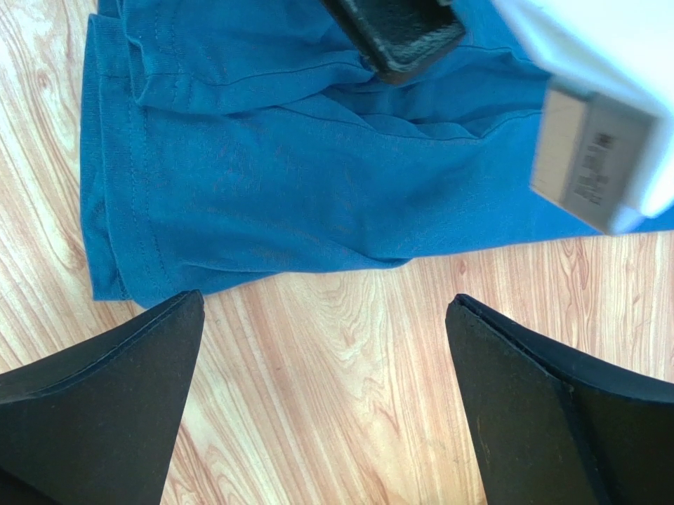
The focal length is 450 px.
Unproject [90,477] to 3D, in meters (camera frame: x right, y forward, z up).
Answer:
(-0.045, 0.080, -0.041)

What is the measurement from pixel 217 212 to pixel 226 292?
4.4 centimetres

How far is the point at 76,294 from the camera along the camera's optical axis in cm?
19.7

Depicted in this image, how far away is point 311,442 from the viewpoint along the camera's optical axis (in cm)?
27.4

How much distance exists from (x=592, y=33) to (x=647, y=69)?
12 mm

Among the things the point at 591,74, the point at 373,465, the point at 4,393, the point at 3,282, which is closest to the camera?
the point at 4,393

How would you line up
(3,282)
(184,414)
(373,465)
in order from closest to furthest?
(3,282)
(184,414)
(373,465)

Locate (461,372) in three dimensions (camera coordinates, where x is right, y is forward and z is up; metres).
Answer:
(0.037, 0.137, -0.036)

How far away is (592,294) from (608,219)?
0.30 metres

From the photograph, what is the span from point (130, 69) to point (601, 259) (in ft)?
1.18

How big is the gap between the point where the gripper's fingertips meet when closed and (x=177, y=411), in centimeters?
5.5

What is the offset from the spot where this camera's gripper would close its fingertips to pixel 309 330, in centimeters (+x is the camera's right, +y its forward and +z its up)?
(-1.1, 10.7, -2.8)

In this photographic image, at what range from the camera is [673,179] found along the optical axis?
3.82 inches

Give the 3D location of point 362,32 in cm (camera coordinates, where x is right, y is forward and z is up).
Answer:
(0.6, 10.3, 5.0)

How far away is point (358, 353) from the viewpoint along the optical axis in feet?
0.90

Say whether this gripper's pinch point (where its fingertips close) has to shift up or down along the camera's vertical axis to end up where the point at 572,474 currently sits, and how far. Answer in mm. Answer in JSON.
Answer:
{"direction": "down", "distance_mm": 20}

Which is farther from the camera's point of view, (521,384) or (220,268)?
(220,268)

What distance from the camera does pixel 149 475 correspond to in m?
0.11

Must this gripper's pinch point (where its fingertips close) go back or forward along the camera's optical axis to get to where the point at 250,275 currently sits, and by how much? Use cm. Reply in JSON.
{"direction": "forward", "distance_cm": 7.7}

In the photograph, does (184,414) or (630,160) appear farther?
(184,414)

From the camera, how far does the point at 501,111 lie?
266 millimetres

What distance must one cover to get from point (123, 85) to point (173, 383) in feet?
0.41

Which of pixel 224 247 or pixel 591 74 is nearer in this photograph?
pixel 591 74

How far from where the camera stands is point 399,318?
28.4 centimetres

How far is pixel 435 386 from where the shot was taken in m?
0.31

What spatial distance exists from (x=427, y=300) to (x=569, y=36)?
8.52 inches

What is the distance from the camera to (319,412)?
272 millimetres
